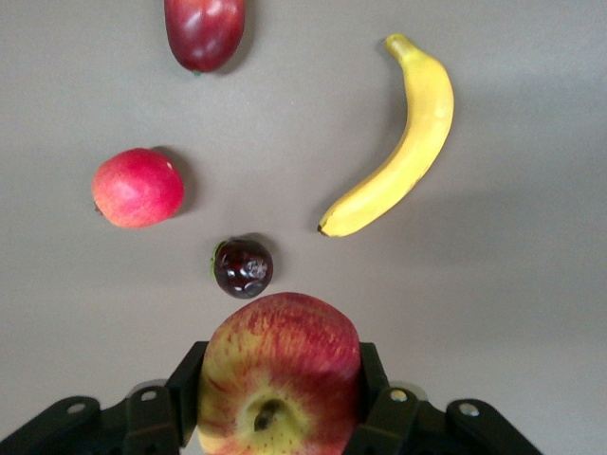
lens-to-brown table located at (x=512, y=313) distance (centimetres)	40.1
camera range to the oblong dark red fruit located at (x=204, y=30) (centimetres)	29.4
3D dist the banana located at (x=402, y=142) to the small dark round fruit located at (x=243, y=267) (centimetres)	18.9
